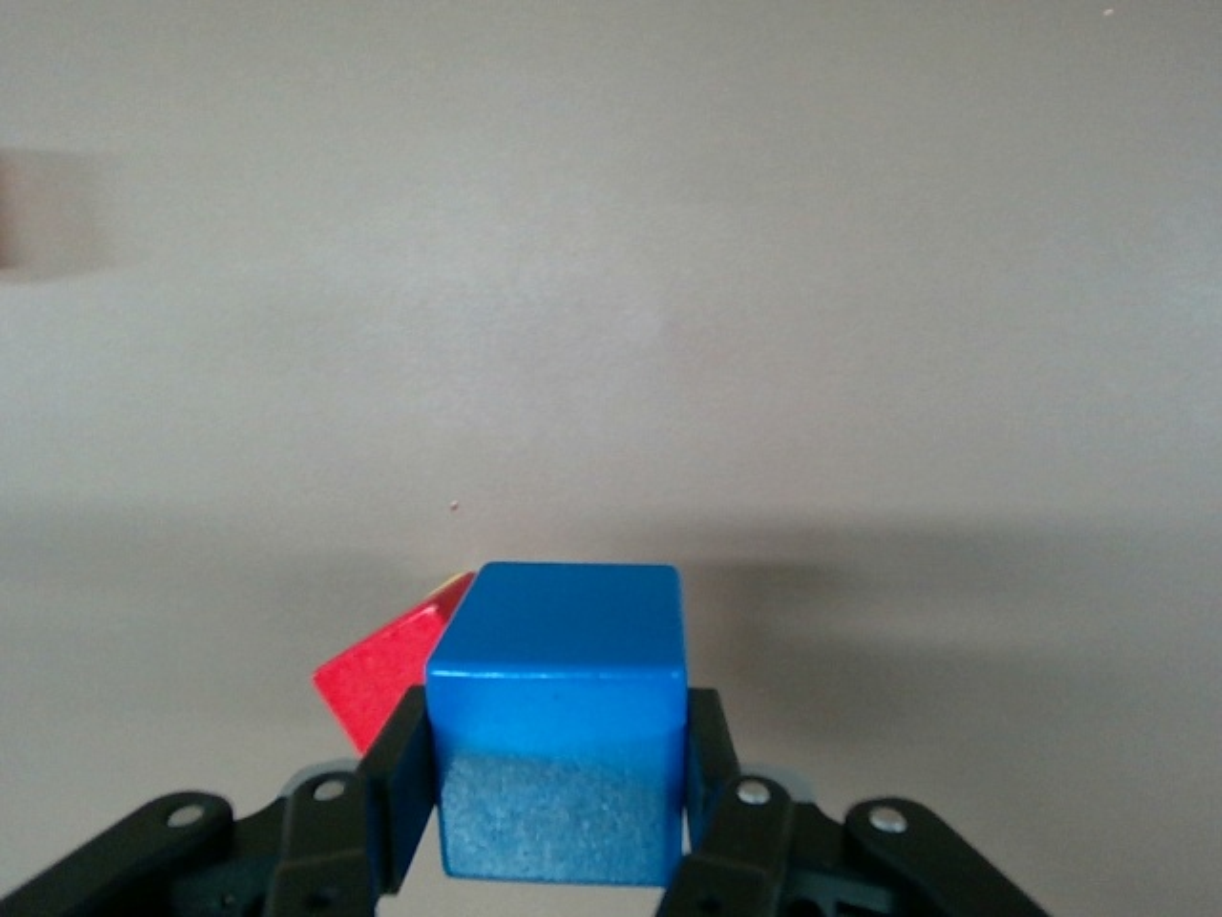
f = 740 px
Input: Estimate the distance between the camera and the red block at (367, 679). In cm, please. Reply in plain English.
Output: It's roughly 23.9 centimetres from the lens.
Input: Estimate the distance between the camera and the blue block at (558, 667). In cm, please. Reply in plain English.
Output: It's roughly 13.7 centimetres from the lens.
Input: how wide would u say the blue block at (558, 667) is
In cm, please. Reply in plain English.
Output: 4.7 centimetres or so.
